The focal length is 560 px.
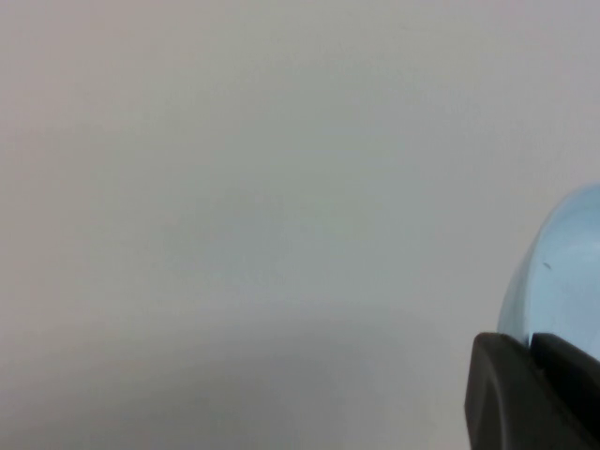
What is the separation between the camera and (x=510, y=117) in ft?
1.081

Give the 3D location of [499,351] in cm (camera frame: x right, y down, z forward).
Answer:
(3.6, 2.1, 10.1)

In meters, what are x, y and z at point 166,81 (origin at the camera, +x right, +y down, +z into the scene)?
(-0.063, -0.074, 0.277)

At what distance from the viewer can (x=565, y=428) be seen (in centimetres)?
7.7

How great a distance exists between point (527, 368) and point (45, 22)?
260 mm

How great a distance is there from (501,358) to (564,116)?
28.6 centimetres

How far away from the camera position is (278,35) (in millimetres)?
296

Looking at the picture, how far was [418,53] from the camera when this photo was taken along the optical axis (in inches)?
12.50

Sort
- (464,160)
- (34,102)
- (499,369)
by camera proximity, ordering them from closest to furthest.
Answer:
(499,369) < (34,102) < (464,160)

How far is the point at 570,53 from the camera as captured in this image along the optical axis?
1.133 feet

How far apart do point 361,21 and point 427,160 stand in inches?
3.31

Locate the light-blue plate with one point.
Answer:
(564,267)

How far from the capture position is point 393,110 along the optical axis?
12.19 inches

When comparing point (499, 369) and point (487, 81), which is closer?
point (499, 369)

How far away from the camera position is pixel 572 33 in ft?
1.139

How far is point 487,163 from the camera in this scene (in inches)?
12.68

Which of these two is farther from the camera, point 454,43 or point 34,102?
point 454,43

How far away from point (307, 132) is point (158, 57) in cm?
8.1
